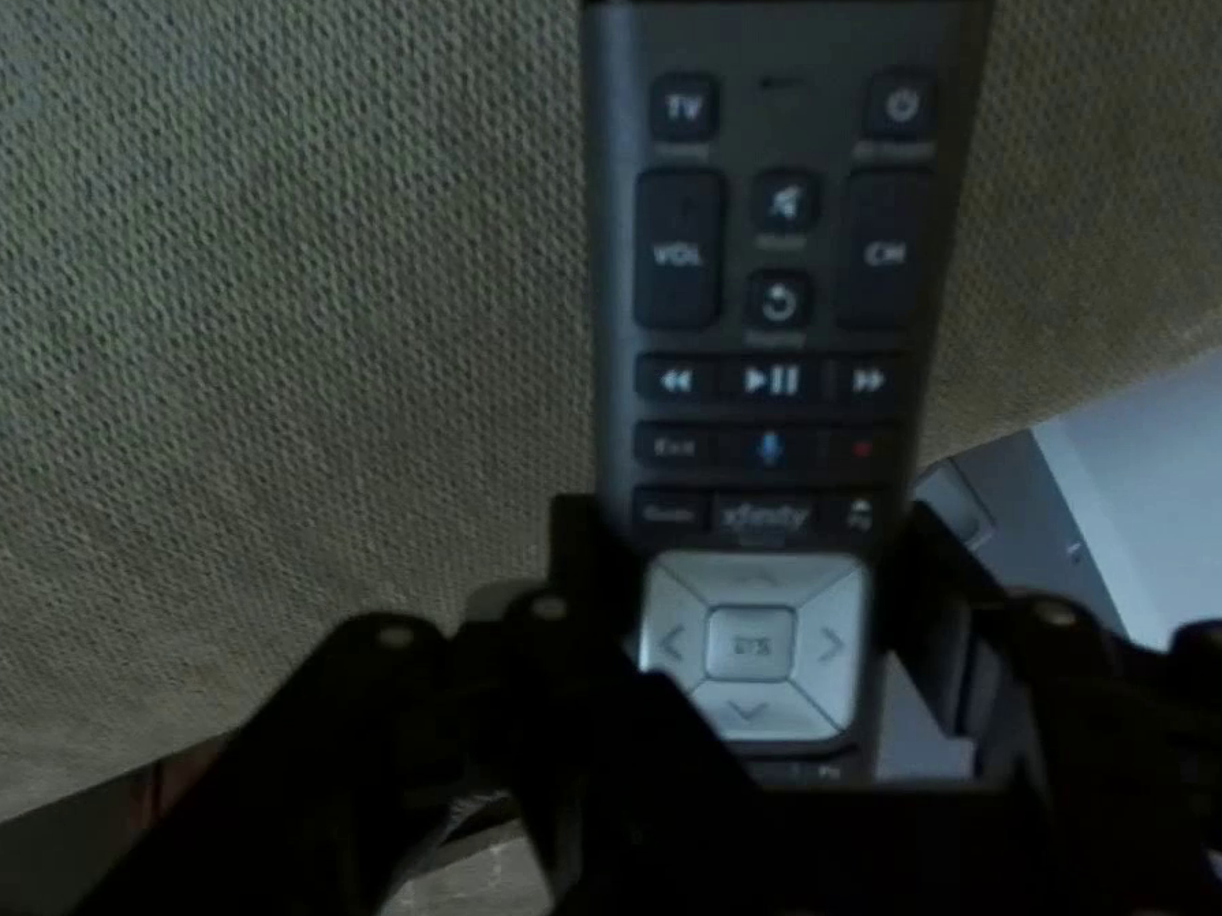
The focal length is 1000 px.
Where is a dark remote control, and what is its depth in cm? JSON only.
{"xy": [784, 79], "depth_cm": 11.7}
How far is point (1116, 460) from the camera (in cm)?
39.2
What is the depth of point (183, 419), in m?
0.24
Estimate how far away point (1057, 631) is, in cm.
12.0
